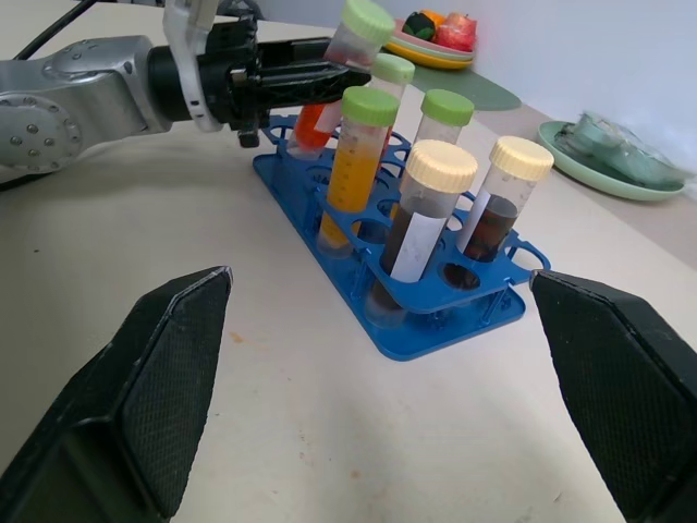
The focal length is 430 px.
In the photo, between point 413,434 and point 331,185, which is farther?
point 331,185

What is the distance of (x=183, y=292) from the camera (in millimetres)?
78

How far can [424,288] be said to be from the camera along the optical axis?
24.9 cm

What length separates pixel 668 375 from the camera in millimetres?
61

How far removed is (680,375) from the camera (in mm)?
60

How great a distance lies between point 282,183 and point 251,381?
18.3cm

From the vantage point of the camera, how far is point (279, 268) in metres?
0.29

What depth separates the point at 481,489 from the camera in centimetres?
20.2

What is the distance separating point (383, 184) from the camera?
0.33m

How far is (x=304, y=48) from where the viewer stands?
0.934 feet

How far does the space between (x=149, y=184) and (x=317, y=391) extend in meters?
0.22

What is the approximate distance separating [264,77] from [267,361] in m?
0.17

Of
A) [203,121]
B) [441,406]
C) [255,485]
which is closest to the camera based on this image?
[255,485]

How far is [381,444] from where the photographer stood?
0.691 feet

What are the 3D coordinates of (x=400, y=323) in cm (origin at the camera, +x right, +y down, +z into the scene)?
(3.6, 3.9, 26.9)

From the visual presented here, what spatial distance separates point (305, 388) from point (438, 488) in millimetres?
80

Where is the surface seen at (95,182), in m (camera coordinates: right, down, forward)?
(-0.185, -0.058, 0.318)

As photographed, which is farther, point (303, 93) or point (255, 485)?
point (303, 93)

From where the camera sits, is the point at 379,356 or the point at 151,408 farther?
the point at 379,356

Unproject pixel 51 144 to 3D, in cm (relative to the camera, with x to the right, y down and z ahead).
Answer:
(-18.1, -7.2, 26.4)

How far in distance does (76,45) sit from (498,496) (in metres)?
0.35

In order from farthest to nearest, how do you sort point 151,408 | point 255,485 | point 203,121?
1. point 203,121
2. point 255,485
3. point 151,408

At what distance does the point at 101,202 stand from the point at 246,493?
8.95 inches
